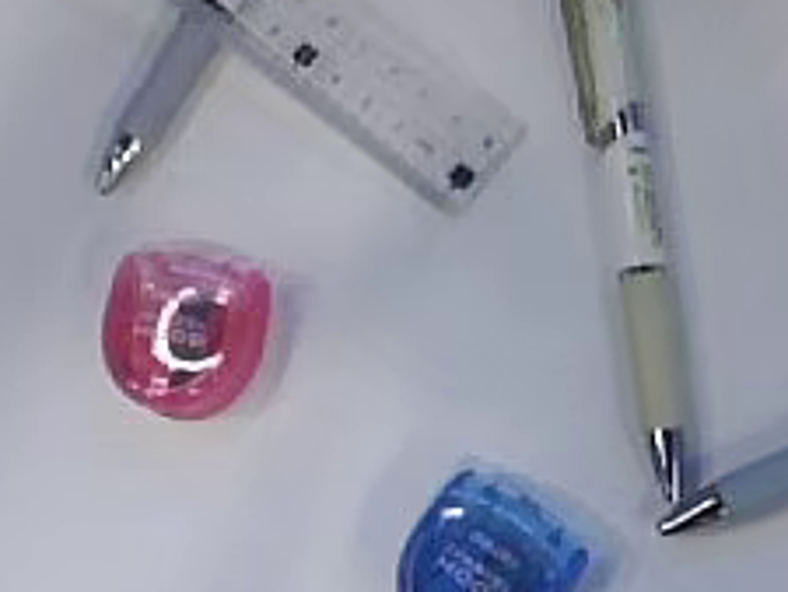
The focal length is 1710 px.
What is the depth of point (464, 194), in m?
0.421
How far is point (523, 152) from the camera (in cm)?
42.1
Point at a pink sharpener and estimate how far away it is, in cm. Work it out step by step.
Location: (187, 306)
Edges: (187, 246), (187, 418)
Size in the image = 418 - 246 = 172 px
Actual size ≈ 4.3 cm
Distance = focal length * actual size / size in the image = 1710 * 4.3 / 172 = 42.8 cm
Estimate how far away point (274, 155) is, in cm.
43.1
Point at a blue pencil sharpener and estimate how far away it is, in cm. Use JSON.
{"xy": [492, 558], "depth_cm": 38.4}
